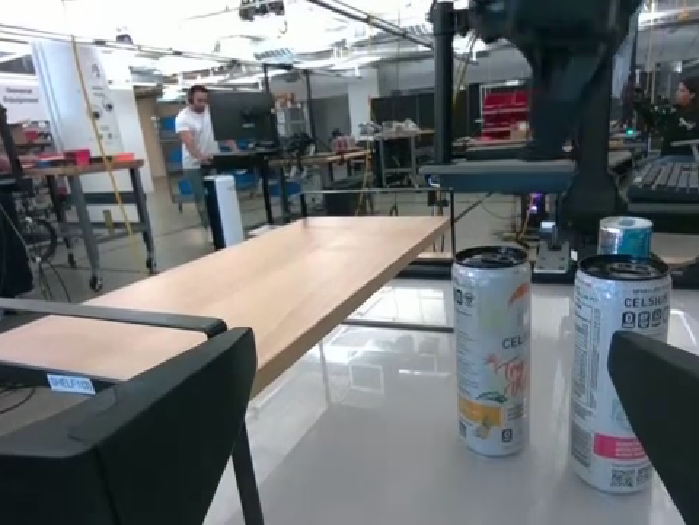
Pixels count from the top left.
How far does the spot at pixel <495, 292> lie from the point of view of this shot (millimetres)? 321 mm
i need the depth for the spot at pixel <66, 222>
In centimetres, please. 361.3 cm
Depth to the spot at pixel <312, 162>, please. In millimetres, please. 4017 mm
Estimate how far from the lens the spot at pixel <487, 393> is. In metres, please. 0.348 m
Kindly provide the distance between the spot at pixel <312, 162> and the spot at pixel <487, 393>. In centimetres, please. 380.8 cm
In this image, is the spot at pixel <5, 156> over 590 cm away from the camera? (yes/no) No
